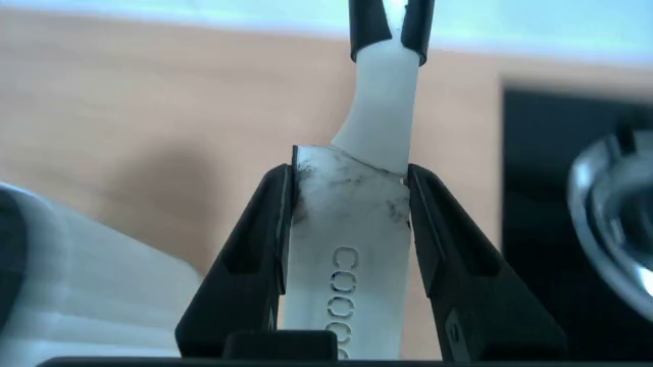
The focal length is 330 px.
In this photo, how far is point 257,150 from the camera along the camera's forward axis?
461 mm

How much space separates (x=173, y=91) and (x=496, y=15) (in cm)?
49.1

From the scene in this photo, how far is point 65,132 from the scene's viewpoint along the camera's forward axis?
518 millimetres

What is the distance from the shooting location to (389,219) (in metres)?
0.118

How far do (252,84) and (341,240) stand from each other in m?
0.464

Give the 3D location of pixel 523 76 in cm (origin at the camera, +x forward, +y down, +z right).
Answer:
(45.8, -14.8, 27.4)

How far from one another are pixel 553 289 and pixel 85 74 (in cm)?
77.1

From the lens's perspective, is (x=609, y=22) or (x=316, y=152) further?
(x=609, y=22)

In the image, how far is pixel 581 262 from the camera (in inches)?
13.66

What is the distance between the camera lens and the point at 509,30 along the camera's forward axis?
17.69 inches

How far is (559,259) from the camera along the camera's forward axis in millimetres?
351

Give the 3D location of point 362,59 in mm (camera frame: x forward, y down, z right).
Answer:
(126, -47, 14)

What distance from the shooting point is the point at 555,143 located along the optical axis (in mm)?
402

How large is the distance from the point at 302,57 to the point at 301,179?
1.491 feet

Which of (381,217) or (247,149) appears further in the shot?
(247,149)

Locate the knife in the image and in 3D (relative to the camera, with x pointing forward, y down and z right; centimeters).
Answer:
[353, 250], at (11.8, 2.4, 1.0)

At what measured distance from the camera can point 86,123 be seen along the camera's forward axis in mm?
523

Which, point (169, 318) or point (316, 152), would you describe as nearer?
point (316, 152)
